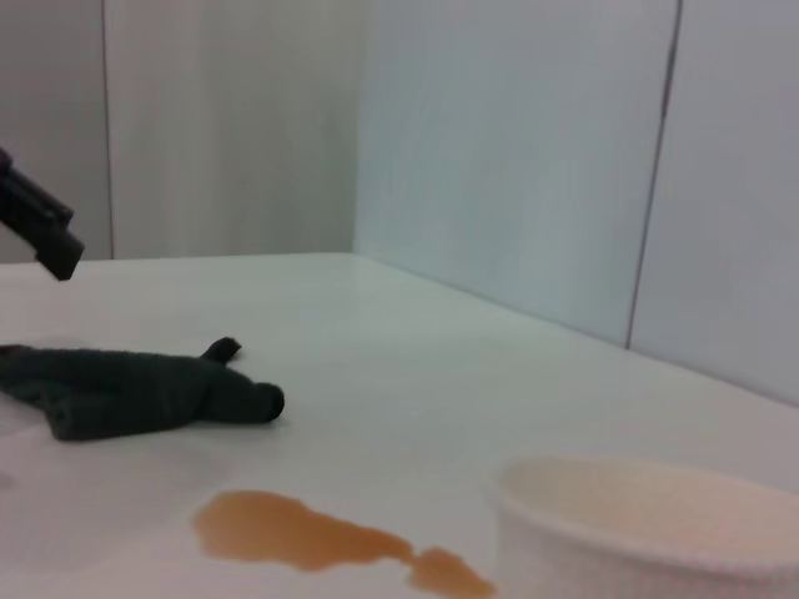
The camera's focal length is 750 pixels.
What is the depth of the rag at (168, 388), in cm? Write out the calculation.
Actual size: about 12.9 cm
Edges: (8, 394), (274, 385)
Size in the image = sqrt((274 - 8)^2 + (394 - 385)^2) = 266 px
Distance from the camera = focal length * actual size / size in the image = 750 * 12.9 / 266 = 36.4 cm
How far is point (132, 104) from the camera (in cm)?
162.7
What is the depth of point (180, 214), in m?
1.553
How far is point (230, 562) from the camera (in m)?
0.279
